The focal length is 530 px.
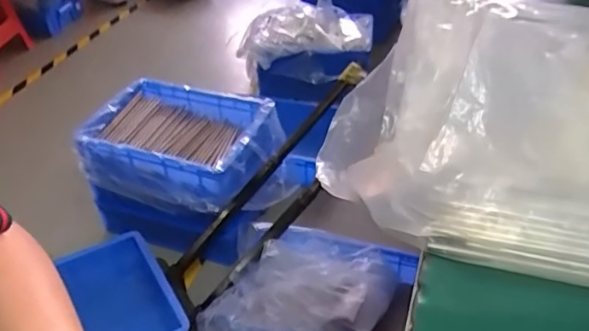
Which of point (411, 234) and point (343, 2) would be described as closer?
point (411, 234)

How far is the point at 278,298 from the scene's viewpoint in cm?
110.0

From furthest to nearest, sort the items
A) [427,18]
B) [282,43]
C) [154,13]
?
[154,13] → [282,43] → [427,18]

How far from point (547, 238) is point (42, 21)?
7.161ft

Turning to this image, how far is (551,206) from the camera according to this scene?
1.280 feet

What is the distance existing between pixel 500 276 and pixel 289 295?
77.4 cm

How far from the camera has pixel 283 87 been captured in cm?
184.5

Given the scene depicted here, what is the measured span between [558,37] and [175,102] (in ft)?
3.620

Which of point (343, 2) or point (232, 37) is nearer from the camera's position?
point (343, 2)

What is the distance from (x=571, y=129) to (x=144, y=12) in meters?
2.177

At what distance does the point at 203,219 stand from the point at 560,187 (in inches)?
36.11

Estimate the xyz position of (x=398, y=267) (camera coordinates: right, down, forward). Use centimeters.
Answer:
(24.1, 23.7, 123.0)

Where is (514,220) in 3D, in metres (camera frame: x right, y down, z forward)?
(0.161, 0.040, 0.388)

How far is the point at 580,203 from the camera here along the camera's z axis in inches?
15.33

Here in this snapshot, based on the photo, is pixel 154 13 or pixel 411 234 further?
pixel 154 13

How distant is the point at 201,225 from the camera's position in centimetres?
128.6

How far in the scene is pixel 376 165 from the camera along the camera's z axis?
354 millimetres

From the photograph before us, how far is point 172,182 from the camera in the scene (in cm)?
120.4

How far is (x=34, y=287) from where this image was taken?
1.040 ft

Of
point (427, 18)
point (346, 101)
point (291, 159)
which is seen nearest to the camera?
point (427, 18)

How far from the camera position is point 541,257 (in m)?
0.376

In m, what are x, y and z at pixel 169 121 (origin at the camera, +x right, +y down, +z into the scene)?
(-0.327, -0.115, 1.386)

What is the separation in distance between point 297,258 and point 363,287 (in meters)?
0.174
